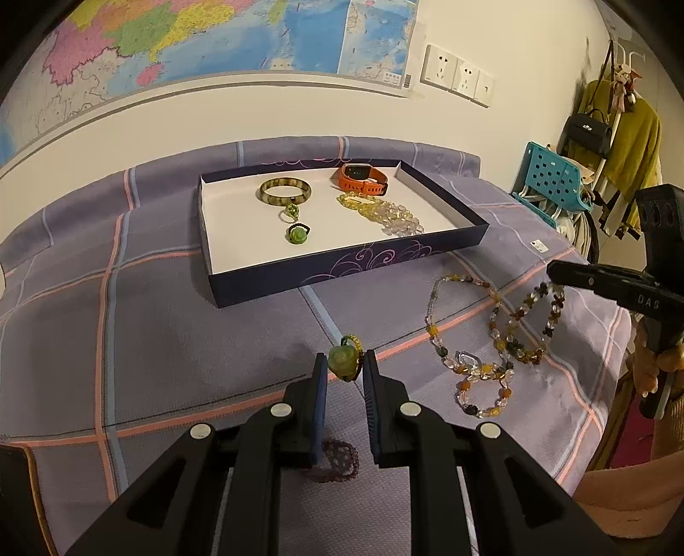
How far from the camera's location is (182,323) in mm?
158

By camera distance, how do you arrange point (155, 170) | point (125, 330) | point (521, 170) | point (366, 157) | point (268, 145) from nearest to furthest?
point (125, 330) < point (155, 170) < point (268, 145) < point (366, 157) < point (521, 170)

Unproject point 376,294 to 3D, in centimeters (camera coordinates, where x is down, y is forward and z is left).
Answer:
(-0.1, 20.7, -2.7)

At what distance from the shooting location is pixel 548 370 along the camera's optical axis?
17.2 cm

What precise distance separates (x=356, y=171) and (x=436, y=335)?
26.0 cm

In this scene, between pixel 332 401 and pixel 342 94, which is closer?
pixel 332 401

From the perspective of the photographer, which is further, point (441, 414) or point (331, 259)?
point (331, 259)

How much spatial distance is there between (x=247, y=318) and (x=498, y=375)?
7.41 inches

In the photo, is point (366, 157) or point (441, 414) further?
point (366, 157)

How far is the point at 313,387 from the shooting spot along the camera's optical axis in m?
0.093

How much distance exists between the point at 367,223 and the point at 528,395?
228 millimetres

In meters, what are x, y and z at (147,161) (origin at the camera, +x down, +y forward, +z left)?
(-0.190, 0.259, 0.277)

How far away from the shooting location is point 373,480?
4.42 inches

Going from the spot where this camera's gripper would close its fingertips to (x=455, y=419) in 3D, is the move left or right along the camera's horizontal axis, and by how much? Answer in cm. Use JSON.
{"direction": "right", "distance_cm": 7.2}

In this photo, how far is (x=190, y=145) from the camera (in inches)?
11.10

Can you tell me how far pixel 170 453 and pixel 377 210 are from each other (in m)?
0.289

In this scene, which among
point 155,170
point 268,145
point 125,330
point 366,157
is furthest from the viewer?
point 366,157

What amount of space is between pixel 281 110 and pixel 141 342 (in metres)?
0.358

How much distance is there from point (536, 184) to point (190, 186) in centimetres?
100.8

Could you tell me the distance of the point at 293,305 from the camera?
7.34 inches

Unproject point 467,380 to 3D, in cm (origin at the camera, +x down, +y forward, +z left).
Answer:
(5.9, 16.2, -8.8)

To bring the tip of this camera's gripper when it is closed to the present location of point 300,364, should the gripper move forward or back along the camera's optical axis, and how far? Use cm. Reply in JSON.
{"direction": "forward", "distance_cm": 2.5}

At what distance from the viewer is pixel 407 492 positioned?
108 millimetres

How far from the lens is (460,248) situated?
0.900 ft

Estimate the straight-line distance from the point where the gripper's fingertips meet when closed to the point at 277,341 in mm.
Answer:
54

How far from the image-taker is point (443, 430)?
0.220 ft

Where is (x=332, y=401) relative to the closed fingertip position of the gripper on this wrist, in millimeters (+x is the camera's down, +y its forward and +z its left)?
(26, 12, 6)
